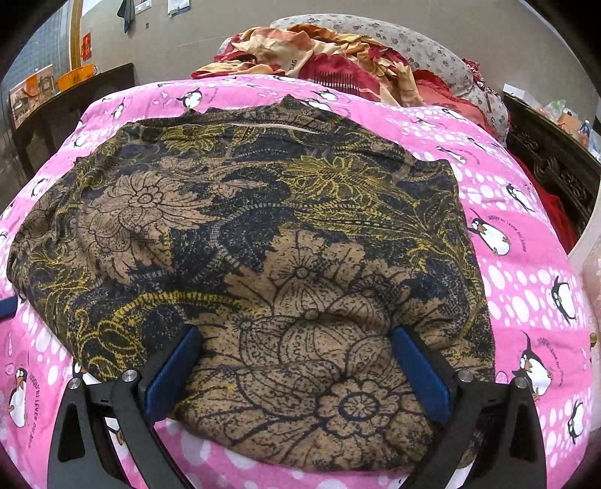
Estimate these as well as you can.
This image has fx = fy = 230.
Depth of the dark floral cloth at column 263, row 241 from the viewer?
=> Somewhere near 116 millimeters.
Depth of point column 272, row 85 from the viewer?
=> Somewhere near 330 millimeters.
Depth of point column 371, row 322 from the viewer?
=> Somewhere near 99 millimeters.
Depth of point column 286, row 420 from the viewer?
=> Somewhere near 74 millimeters.
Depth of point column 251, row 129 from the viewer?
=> Somewhere near 208 millimeters.
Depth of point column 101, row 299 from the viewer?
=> Somewhere near 95 millimeters.
